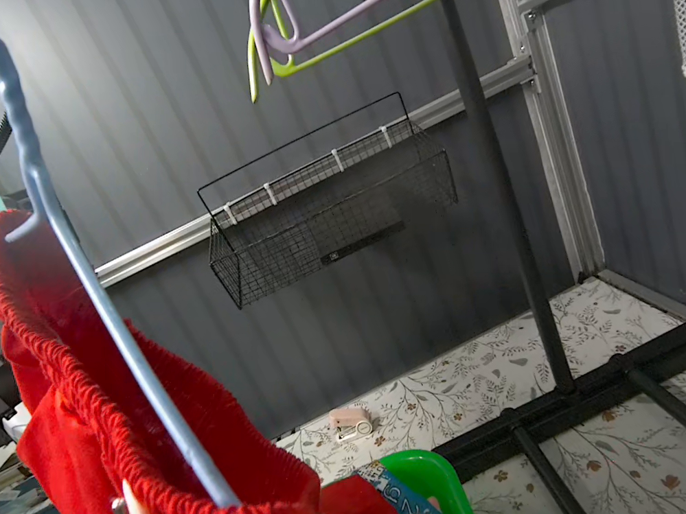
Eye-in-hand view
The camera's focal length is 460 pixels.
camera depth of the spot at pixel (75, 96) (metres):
0.73
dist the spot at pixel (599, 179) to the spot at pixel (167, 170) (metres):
0.72
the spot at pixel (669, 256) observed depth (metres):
0.66
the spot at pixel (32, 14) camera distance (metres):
0.70
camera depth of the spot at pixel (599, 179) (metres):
0.76
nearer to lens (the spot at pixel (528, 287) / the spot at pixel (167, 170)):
spot at pixel (528, 287)
